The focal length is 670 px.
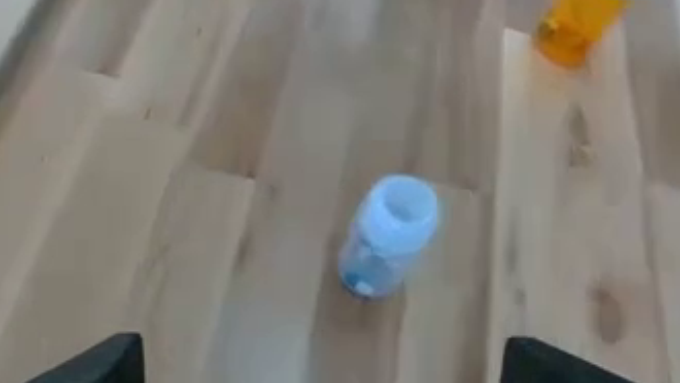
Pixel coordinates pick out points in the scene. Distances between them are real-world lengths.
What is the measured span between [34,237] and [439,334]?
208mm

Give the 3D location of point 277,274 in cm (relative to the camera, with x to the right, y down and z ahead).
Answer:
(-3.2, 4.3, 33.5)

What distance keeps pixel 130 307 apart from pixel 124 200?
61mm

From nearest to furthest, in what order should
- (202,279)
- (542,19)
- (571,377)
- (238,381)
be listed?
(571,377) → (238,381) → (202,279) → (542,19)

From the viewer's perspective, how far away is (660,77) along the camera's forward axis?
0.487 meters

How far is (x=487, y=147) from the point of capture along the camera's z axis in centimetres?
41.5

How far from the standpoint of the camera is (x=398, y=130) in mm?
407

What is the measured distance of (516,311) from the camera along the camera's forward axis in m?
0.355

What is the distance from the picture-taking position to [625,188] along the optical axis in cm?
42.1

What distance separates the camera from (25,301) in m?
0.297

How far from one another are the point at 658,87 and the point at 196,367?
36.5 centimetres

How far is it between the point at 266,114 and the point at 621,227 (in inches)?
8.50

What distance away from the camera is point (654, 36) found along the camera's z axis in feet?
1.677

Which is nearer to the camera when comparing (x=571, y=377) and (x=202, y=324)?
(x=571, y=377)

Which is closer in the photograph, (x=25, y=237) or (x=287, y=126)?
(x=25, y=237)

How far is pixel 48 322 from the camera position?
29.5 centimetres

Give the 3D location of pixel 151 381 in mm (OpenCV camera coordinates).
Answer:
(-86, 87, 291)

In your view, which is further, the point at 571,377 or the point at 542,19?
the point at 542,19

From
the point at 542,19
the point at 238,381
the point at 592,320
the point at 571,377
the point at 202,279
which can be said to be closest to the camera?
the point at 571,377

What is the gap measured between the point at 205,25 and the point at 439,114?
0.155 meters

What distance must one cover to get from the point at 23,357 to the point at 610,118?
0.377 meters

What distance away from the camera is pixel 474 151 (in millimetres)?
410

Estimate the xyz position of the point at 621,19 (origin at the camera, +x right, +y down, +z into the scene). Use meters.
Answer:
(0.201, -0.123, 0.514)
